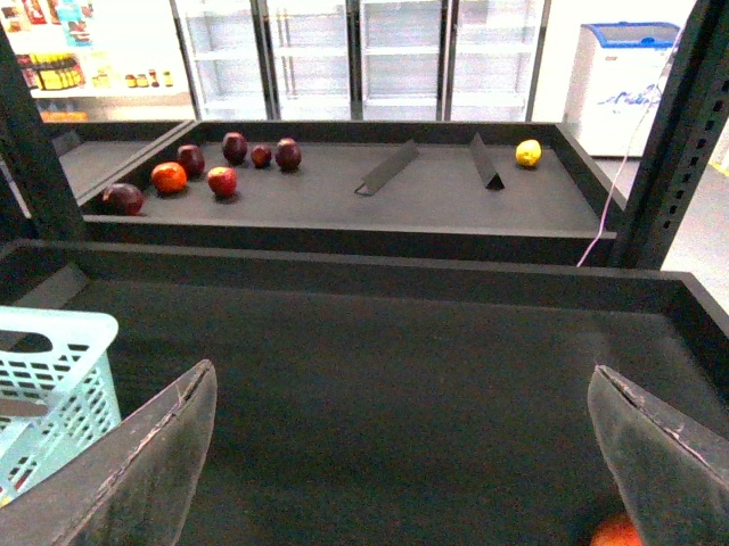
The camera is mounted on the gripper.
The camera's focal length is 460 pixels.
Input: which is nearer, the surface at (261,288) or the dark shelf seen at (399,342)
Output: The dark shelf seen at (399,342).
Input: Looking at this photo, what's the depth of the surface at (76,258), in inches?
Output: Approximately 33.5 inches.
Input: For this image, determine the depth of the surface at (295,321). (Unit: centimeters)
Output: Approximately 75.1 centimeters.
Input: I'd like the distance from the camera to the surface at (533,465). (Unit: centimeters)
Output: Approximately 52.0 centimeters.
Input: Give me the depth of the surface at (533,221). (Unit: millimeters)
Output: Approximately 1023 millimeters.
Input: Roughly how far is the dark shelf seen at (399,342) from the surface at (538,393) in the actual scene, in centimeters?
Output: Approximately 20.9 centimeters.
